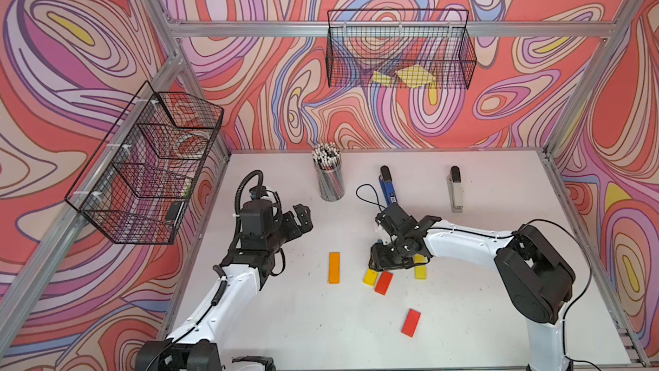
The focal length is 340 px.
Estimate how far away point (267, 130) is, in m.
1.199
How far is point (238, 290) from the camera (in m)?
0.539
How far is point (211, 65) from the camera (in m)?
1.003
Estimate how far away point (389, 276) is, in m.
0.923
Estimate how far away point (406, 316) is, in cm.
85.5
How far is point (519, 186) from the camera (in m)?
1.124
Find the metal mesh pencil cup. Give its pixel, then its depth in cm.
(327, 157), 95.6 cm
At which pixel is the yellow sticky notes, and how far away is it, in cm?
(416, 76), 92.9 cm
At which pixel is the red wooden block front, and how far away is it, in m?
(408, 328), 0.838 m
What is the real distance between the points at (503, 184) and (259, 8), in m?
0.900
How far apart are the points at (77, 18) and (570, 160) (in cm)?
135.7
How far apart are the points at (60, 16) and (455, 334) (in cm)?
104.2
